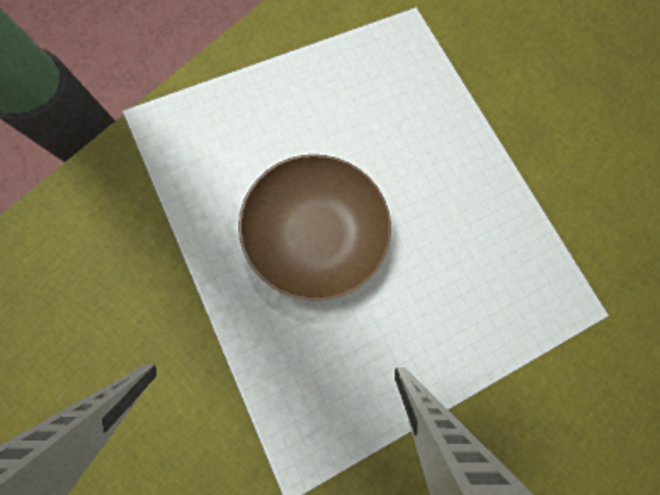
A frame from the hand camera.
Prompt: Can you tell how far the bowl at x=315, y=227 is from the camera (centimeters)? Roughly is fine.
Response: 37 centimeters

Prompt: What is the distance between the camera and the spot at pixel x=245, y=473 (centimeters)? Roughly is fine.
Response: 32 centimeters

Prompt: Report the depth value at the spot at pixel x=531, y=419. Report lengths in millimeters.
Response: 347 millimeters

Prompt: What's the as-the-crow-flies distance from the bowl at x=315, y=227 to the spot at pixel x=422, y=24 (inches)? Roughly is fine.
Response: 12 inches

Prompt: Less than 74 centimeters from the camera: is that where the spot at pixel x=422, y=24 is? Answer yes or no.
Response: yes

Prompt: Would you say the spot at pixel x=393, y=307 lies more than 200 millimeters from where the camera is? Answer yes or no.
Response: yes

